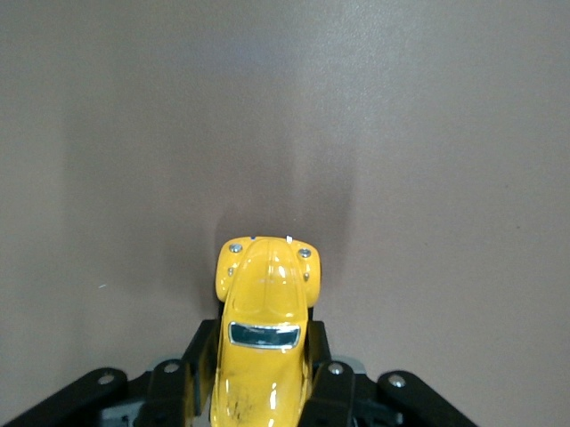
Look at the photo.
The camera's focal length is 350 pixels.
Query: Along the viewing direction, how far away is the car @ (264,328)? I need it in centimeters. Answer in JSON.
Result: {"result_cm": 13.6}
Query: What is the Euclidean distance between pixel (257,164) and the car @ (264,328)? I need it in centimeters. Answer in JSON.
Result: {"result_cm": 7.9}
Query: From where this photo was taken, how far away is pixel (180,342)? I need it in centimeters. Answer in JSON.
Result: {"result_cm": 17.6}
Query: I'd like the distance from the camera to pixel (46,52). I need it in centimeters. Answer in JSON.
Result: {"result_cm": 16.2}
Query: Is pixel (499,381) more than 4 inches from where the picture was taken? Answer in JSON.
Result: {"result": true}
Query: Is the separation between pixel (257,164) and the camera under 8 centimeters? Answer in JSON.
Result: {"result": false}
